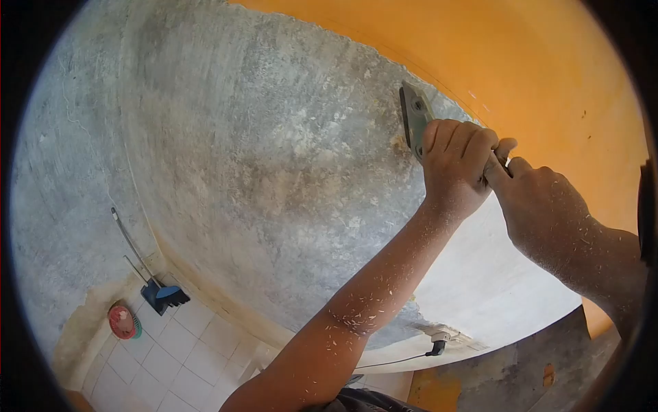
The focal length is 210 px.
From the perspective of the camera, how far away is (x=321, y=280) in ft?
1.730

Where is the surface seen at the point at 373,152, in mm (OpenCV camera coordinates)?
(57, -84, 284)

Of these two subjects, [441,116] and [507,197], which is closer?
[507,197]

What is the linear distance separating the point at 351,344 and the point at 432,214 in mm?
193

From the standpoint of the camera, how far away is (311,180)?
35.2 centimetres

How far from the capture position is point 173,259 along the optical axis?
1.166 m

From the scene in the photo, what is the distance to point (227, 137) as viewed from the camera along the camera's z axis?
359 millimetres

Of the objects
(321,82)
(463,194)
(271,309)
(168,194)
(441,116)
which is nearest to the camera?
(463,194)

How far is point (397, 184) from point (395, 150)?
54mm

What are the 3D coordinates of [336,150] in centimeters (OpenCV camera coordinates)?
(0.5, -9.1, 30.2)

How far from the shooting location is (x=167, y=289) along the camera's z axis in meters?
1.335

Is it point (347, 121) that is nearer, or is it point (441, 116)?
point (441, 116)

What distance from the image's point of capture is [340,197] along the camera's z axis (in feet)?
1.157

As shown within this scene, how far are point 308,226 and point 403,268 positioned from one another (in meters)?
0.233

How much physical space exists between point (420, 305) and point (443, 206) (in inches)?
14.21

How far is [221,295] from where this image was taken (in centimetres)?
107.1

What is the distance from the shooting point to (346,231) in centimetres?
39.3

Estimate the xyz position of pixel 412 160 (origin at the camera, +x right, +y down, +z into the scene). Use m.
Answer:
(0.109, -0.071, 0.270)

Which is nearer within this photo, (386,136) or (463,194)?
(463,194)

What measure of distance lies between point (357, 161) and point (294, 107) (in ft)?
0.410

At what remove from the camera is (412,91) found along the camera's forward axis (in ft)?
0.616

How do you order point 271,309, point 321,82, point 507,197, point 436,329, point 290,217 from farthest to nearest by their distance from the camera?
point 271,309 → point 436,329 → point 290,217 → point 321,82 → point 507,197

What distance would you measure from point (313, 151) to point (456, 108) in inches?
8.51
